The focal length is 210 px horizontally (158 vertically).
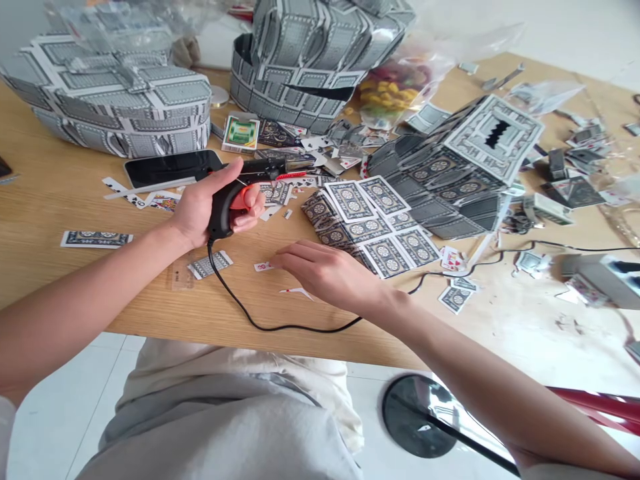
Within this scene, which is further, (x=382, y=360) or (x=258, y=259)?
(x=382, y=360)

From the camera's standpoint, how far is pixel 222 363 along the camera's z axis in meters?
0.312

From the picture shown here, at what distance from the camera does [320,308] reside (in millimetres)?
323

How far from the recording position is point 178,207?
0.606 feet

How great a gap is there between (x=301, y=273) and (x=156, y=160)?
1.087 feet

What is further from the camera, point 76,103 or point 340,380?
point 340,380

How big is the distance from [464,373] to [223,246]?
314 mm

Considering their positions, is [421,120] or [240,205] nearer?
[240,205]

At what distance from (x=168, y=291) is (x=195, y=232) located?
117 mm

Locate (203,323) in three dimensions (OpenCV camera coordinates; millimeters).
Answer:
(-144, 144, 237)

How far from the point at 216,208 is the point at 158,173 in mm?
237

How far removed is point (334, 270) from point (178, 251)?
7.10 inches

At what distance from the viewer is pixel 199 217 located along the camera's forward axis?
19.7cm

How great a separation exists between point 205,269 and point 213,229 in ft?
0.290

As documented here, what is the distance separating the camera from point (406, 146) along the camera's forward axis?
49.0cm

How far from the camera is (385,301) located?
26.2cm

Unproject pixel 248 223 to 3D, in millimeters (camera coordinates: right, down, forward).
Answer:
(-83, -27, 240)

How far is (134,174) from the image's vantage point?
285 millimetres

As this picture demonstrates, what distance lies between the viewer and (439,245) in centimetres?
48.7

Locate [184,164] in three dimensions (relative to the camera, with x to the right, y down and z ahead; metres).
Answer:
(-0.233, -0.183, 0.317)

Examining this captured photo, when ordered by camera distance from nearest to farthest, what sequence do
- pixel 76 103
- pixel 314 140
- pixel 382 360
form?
pixel 76 103, pixel 382 360, pixel 314 140

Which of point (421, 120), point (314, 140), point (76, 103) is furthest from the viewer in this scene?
point (421, 120)

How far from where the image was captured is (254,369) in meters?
0.331
